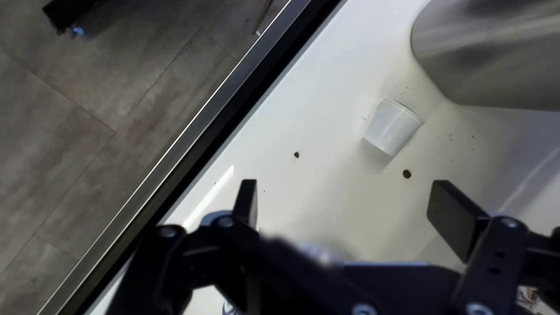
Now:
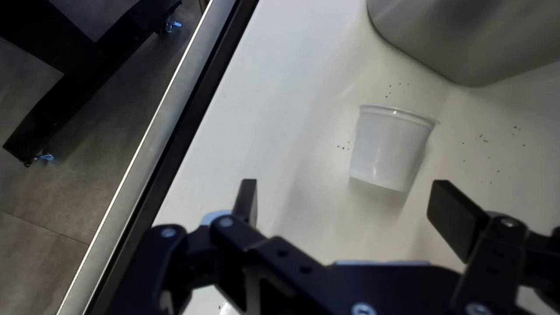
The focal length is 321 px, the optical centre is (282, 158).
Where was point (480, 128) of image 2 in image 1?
[451, 131]
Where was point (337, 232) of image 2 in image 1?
[343, 169]
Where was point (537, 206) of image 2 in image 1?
[465, 188]
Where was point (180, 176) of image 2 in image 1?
[261, 107]
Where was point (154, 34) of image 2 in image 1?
out of view
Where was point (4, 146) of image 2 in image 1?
[44, 8]
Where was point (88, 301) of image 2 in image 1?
[172, 166]
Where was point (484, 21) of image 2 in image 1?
[472, 76]
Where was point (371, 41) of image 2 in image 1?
[405, 54]
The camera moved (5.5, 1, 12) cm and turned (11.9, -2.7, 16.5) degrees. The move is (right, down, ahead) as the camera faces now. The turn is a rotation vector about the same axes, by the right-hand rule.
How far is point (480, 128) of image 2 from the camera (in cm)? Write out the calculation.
In image 1: (451, 131)
Lens distortion: small
Corrected for the turn = (451, 131) rotated by (-11.9, 2.7, -16.5) degrees = (463, 147)
Disparity in y = 147 − 128 = 19 px
Pixels from centre = 147 − 158 = -11 px
Depth = (focal length × move down − pixels from centre × move ahead) / disparity = (321 × 1 − (-11) × 12) / 19 = (321 − (-132)) / 19 = 453 / 19 = 23.8 cm
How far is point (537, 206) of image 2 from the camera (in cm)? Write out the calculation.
In image 1: (465, 188)
Lens distortion: small
Corrected for the turn = (465, 188) rotated by (-11.9, 2.7, -16.5) degrees = (501, 199)
Disparity in x = 501 − 537 = -36 px
Pixels from centre = 501 − 282 = 219 px
Depth = (focal length × move right − pixels from centre × move ahead) / disparity = (321 × 5.5 − 219 × 12) / (-36) = (1765.5 − 2628) / (-36) = -862.5 / (-36) = 24.0 cm
